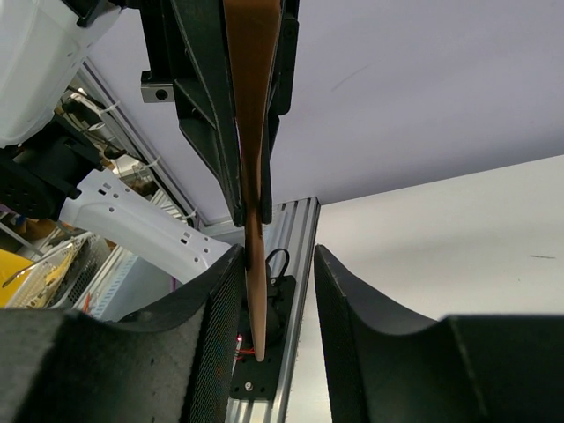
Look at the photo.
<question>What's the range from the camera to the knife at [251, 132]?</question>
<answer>around 11.7 cm</answer>
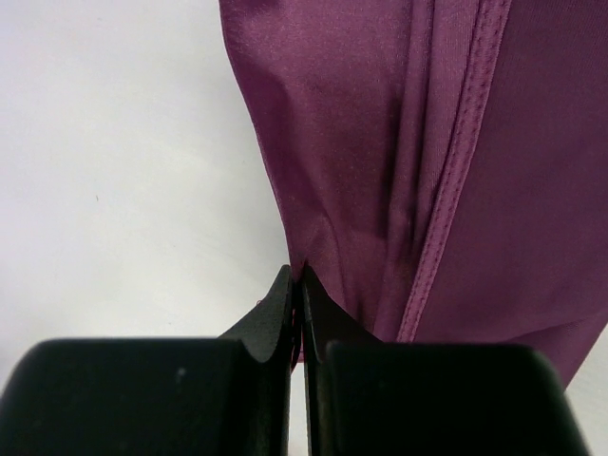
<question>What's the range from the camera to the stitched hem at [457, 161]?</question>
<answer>around 12.3 cm</answer>
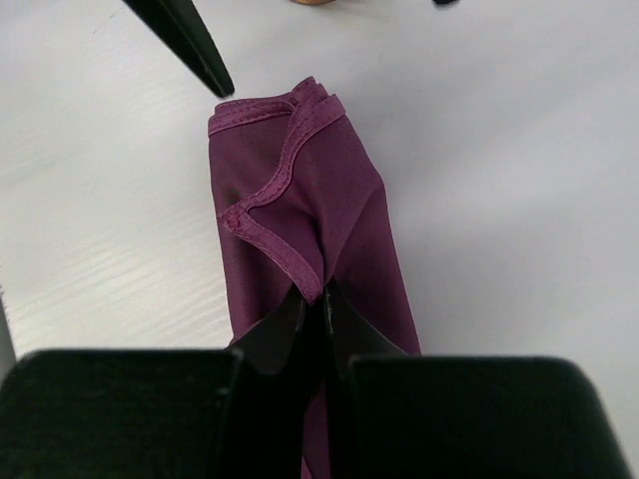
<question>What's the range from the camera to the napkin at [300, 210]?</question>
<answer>around 13.8 cm</answer>
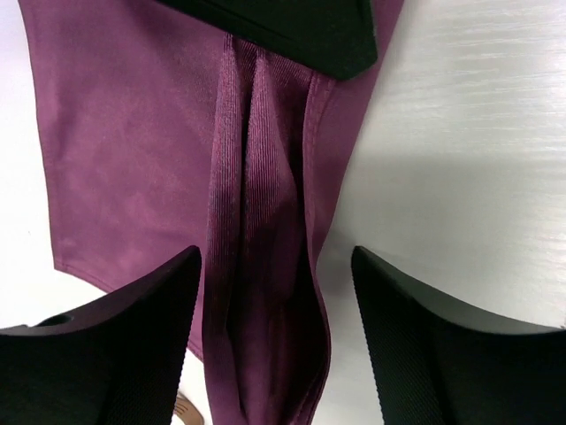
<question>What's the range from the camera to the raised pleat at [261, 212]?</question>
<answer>around 12.0 cm</answer>
